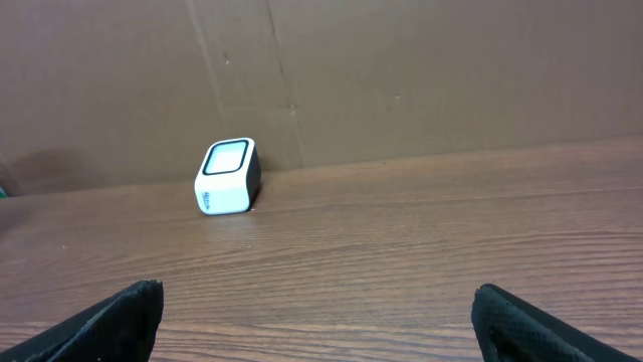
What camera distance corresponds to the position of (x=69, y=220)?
0.625 meters

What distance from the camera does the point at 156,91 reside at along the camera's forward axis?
2.097ft

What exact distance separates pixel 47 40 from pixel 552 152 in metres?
0.943

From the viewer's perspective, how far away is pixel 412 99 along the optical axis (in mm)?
564

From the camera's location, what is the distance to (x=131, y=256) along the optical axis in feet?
1.546

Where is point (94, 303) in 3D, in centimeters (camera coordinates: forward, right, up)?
(39.3, -27.3, -15.0)

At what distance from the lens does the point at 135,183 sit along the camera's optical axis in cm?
75.4

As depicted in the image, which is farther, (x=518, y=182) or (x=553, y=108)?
(x=553, y=108)

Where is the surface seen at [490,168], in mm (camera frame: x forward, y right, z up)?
(515, 273, 18)

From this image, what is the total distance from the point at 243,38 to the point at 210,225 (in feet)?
1.064

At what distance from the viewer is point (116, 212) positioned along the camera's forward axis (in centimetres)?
62.1

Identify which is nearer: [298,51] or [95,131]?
[298,51]

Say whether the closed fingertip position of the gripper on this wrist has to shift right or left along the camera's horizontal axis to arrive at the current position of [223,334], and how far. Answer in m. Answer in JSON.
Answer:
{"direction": "left", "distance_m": 0.093}

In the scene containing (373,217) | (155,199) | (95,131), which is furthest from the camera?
(95,131)

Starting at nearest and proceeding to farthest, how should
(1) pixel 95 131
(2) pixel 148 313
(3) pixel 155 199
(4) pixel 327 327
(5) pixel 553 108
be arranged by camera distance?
(2) pixel 148 313 < (4) pixel 327 327 < (5) pixel 553 108 < (3) pixel 155 199 < (1) pixel 95 131

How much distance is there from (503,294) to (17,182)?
1.095m

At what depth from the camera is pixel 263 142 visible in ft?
2.132

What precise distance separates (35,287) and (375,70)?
0.600 meters

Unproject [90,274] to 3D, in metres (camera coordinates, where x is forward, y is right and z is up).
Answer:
(0.450, -0.318, -0.132)

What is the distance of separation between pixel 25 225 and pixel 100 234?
0.232 metres

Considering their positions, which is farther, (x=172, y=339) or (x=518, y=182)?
(x=518, y=182)

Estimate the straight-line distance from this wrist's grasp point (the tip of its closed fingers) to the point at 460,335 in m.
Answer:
0.234

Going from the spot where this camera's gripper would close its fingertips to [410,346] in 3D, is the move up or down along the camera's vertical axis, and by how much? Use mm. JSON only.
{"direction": "down", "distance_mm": 105}

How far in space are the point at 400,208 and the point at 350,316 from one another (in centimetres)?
19.4

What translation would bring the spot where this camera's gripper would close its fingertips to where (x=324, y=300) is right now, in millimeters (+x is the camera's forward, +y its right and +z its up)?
(239, 6, -89)

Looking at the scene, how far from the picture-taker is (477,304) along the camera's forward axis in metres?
0.092

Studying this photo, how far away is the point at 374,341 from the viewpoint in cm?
28.2
